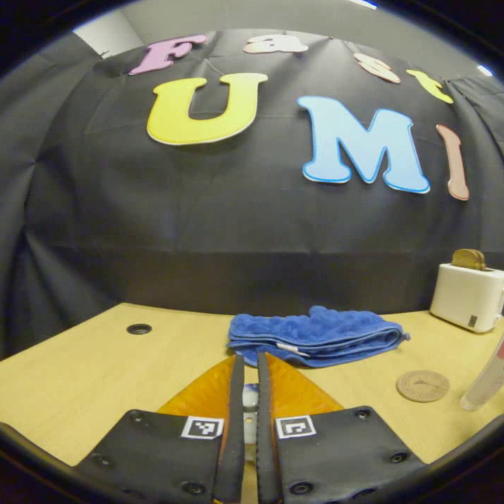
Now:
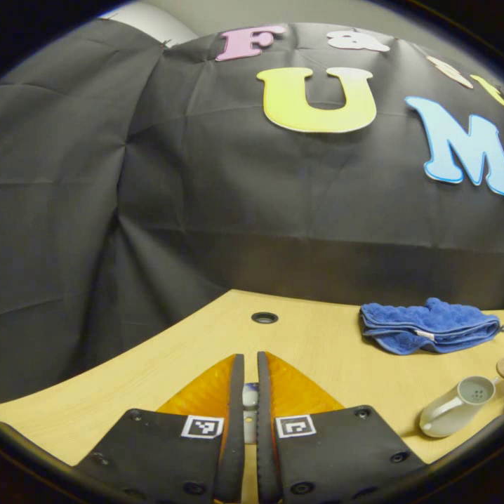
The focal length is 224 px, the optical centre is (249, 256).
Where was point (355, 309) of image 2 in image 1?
[229, 320]
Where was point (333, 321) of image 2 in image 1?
[205, 332]
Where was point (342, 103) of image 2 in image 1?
[222, 111]
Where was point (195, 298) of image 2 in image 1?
[91, 312]
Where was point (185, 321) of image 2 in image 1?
[63, 333]
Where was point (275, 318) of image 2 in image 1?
[149, 329]
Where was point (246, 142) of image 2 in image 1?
[127, 158]
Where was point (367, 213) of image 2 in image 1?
[236, 222]
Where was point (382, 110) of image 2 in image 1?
[268, 114]
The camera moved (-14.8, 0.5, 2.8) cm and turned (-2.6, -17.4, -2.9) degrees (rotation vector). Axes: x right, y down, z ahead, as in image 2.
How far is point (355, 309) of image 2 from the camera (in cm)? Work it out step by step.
Match in image 1: (229, 320)
Lens distortion: too large to triangulate
Depth by eye ~ 51.8 cm
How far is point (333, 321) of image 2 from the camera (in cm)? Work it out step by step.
Match in image 1: (205, 332)
Lens distortion: too large to triangulate
Depth by eye ~ 46.1 cm
